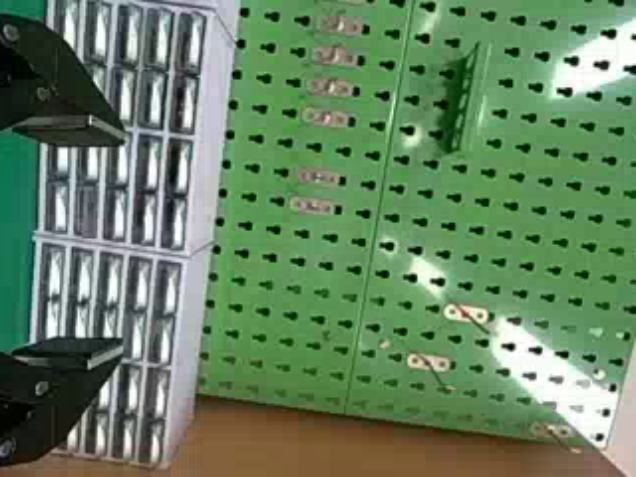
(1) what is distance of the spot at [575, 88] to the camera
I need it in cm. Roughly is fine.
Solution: 72 cm
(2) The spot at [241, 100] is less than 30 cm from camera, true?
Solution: No
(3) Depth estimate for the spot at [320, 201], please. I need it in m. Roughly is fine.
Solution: 0.74 m
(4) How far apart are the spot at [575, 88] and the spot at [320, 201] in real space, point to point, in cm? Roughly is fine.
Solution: 46 cm
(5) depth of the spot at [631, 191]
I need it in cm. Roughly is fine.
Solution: 74 cm
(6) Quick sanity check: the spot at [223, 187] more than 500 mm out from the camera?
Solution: Yes
